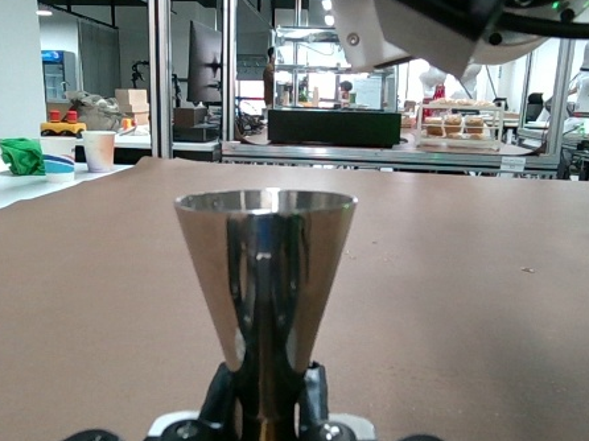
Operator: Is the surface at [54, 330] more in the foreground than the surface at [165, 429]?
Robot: No
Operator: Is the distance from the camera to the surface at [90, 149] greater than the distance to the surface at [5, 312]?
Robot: Yes
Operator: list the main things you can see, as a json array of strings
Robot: ["metal cone-shaped cup", "gripper fingers", "brown table surface", "paper cups", "green cloth or bag", "yellow toy vehicle", "monitor", "cardboard boxes", "metal frame", "clear display case", "rack with bread-like items", "robot arm part"]
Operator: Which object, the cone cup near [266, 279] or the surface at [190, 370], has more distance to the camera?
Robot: The surface at [190, 370]
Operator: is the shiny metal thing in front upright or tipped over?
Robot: it's upright, with its wide opening facing up.
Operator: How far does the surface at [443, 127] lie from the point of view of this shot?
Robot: 2094 mm
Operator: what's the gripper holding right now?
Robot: a shiny metal cone-shaped cup
